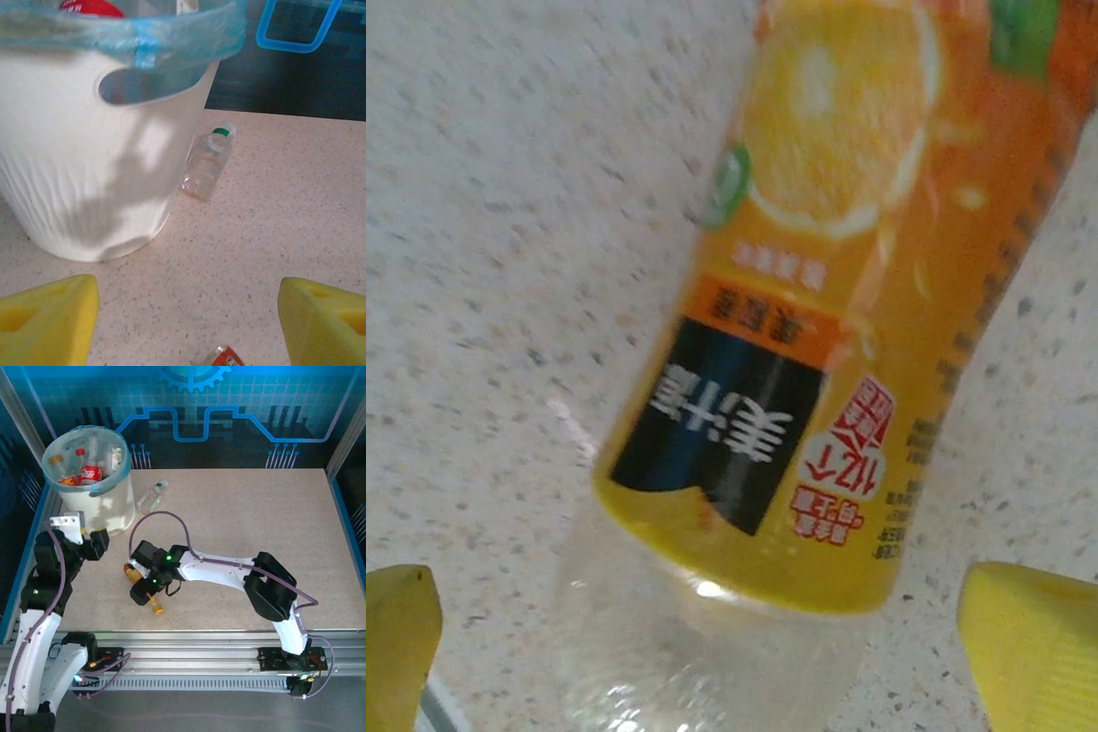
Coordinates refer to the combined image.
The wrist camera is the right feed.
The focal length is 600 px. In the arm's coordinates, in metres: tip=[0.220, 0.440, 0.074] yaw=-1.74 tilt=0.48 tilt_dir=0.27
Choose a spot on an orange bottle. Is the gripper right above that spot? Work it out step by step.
Orange bottle: pixel (808, 305)
Going straight down, the gripper lands at: (698, 593)
Offset right in the image ≈ 0.018 m
Offset up in the image ≈ 0.045 m
Image right, in the arm's axes = (cos(yaw), sin(yaw)) = (cos(-1.74), sin(-1.74)) = (-0.168, -0.986)
Image up, in the arm's axes = (-sin(yaw), cos(yaw)) = (0.986, -0.168)
Move = offset right × image right + offset up × image up = 0.018 × (-0.168, -0.986) + 0.045 × (0.986, -0.168) = (0.041, -0.025) m
Target = tip + move = (0.220, 0.440) + (0.041, -0.025) = (0.261, 0.415) m
Length of the move = √(0.041² + (-0.025)²) = 0.048 m
Lined up (within 0.02 m)? 0.048 ≥ 0.02, so no
